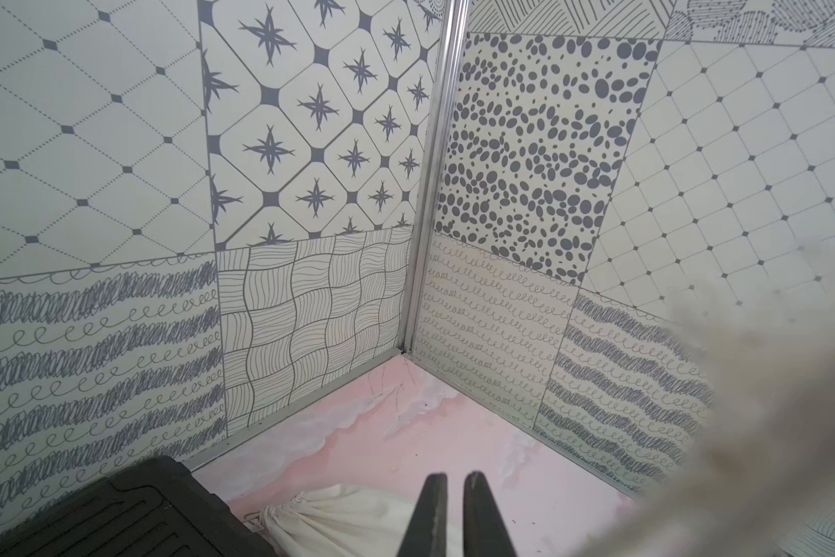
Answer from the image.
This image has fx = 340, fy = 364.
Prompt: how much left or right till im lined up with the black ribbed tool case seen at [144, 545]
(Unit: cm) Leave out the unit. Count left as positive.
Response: +27.0

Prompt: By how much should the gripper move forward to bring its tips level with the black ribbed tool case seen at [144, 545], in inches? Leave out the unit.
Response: 4.4

